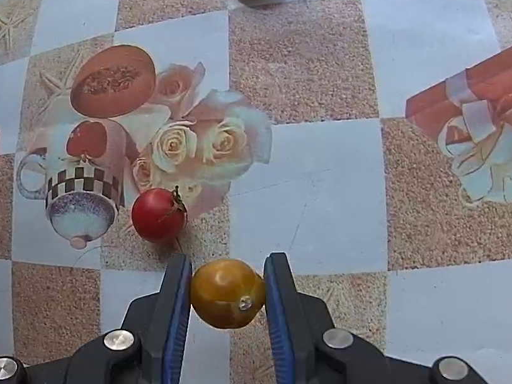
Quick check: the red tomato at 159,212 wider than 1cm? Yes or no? Yes.
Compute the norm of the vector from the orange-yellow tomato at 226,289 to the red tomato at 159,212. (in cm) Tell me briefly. Roughly 5.5cm.
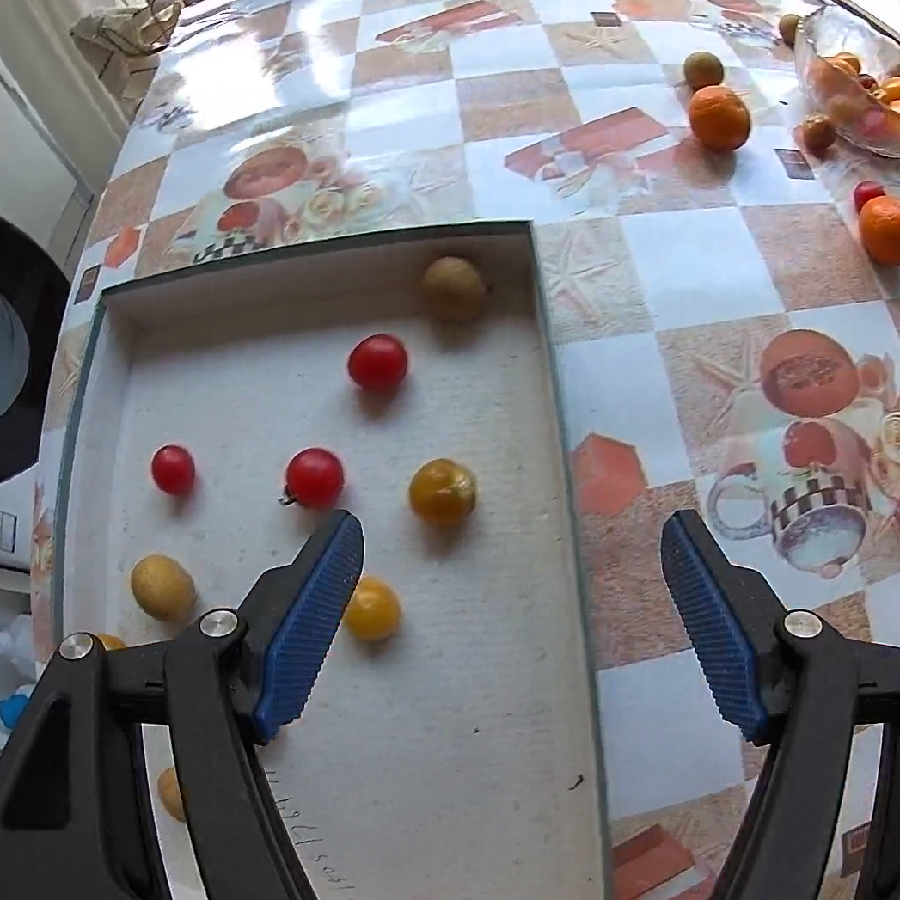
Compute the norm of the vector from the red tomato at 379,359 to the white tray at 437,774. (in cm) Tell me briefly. Roughly 15.4cm.
